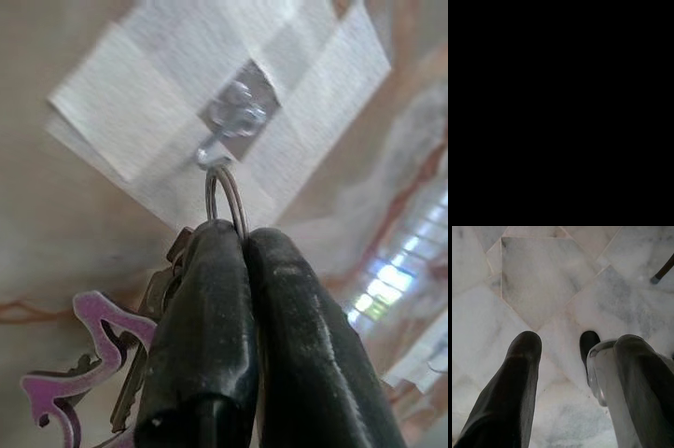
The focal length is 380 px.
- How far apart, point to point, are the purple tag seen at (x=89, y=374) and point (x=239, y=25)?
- 12.4cm
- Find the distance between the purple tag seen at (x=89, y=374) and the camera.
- 12.8cm
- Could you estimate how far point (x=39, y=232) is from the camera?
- 11.3cm
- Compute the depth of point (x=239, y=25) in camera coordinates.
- 11.5cm
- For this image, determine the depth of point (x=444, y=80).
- 17.5cm
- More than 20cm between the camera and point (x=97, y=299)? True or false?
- false
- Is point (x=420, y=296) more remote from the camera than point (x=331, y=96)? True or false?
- true
